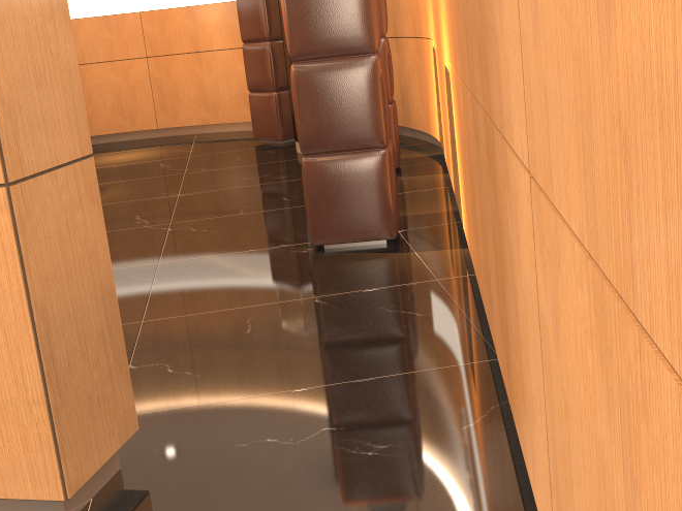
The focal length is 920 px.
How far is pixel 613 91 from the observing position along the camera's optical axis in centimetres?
89

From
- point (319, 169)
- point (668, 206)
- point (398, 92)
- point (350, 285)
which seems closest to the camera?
point (668, 206)

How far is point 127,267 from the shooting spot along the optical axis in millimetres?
5015

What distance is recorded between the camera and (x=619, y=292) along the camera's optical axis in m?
0.96

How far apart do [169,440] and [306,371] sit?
607 mm

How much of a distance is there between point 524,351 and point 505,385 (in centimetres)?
70

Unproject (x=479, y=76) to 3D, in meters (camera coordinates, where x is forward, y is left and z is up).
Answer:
(2.57, -0.39, 0.51)

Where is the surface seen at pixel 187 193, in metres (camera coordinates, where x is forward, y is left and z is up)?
(6.98, 1.17, 0.47)

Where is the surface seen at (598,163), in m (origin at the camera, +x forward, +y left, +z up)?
(0.99, -0.28, 0.10)

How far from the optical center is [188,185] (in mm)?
7323

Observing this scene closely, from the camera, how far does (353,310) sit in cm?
391

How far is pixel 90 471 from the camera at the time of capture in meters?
2.50

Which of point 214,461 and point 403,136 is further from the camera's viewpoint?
point 403,136

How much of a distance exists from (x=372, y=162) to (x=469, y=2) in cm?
207

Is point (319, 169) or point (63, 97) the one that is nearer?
point (63, 97)

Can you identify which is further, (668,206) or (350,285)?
(350,285)

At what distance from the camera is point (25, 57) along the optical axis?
2.24m

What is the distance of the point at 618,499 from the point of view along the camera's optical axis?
1.08 m

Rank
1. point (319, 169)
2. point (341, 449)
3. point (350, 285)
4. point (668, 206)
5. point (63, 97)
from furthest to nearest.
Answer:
point (319, 169), point (350, 285), point (341, 449), point (63, 97), point (668, 206)

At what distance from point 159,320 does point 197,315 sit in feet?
0.55

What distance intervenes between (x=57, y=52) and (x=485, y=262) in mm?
1558

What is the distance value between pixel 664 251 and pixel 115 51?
33.8 feet

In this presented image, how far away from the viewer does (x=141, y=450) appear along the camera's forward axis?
286cm
